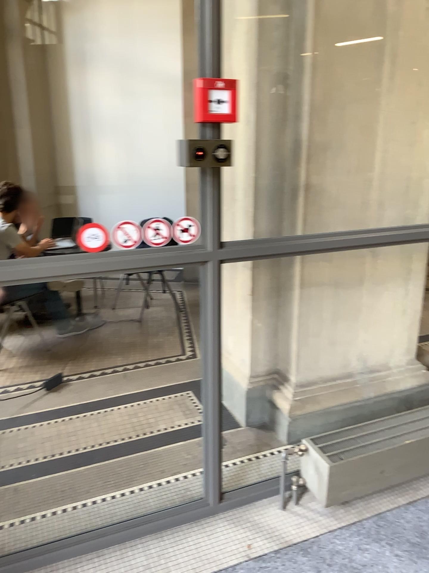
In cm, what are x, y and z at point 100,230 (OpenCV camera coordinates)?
(-41, -19, 169)

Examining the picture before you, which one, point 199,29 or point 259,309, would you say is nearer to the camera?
point 199,29

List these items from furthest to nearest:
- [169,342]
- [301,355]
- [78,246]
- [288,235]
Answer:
1. [169,342]
2. [301,355]
3. [288,235]
4. [78,246]

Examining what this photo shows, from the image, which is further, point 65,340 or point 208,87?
point 65,340

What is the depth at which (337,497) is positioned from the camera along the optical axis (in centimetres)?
203

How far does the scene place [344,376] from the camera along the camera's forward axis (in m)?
2.72

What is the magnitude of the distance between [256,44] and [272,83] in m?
0.18

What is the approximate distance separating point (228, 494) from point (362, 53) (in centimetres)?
213

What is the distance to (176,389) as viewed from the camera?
312 cm

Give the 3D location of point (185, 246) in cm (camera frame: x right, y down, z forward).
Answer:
(-11, -14, 171)

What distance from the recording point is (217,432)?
201 centimetres

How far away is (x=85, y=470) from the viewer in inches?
93.2

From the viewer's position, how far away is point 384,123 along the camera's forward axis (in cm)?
240

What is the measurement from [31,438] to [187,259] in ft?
5.17

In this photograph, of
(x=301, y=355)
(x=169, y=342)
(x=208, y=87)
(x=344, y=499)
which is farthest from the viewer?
(x=169, y=342)

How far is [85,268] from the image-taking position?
1.60 metres

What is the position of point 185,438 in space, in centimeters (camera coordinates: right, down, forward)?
(-16, 83, 259)

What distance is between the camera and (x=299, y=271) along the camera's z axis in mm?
2453

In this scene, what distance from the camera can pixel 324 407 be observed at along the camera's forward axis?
2641 millimetres

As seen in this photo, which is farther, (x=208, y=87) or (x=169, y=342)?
(x=169, y=342)

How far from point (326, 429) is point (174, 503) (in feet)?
3.03

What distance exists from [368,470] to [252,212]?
1.32 metres

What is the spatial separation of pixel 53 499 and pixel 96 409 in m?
0.75
